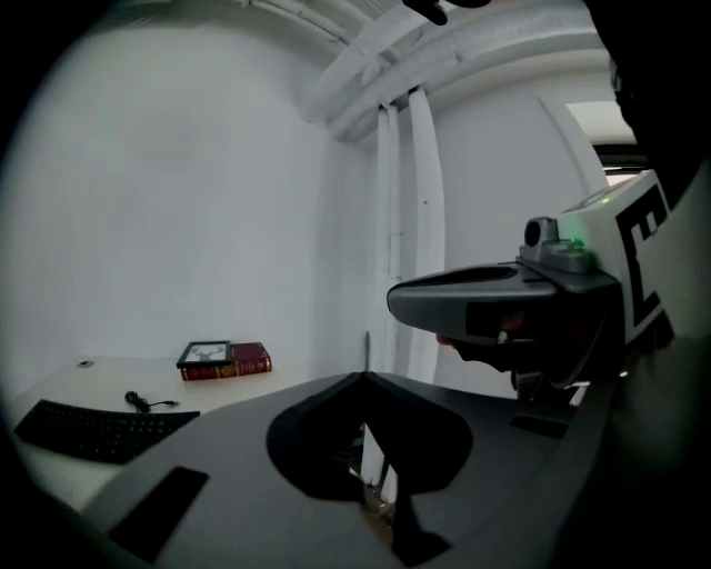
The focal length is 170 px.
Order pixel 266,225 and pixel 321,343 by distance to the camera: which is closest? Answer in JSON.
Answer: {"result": "pixel 266,225"}
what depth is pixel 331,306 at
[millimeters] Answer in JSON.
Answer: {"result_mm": 818}
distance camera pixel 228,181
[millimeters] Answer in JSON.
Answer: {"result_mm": 502}
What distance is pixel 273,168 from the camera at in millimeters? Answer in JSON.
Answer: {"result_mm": 614}
